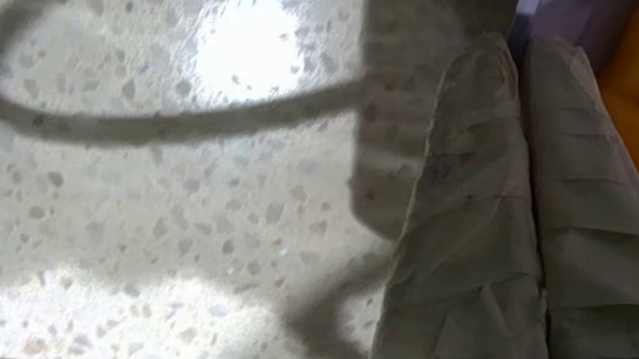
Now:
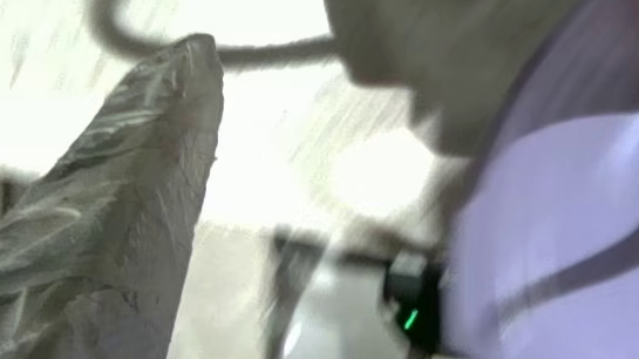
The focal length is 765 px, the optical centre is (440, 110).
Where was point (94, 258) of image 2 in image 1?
on the gripper
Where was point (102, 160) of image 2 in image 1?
on the gripper
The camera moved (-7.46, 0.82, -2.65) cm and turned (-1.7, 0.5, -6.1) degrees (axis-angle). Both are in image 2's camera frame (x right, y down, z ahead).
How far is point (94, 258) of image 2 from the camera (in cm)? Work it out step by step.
In image 1: it moves with the camera, so can't triangulate
Estimated depth ≈ 7.8 cm
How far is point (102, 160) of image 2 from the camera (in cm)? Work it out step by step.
In image 1: it moves with the camera, so can't triangulate
Estimated depth ≈ 9.2 cm
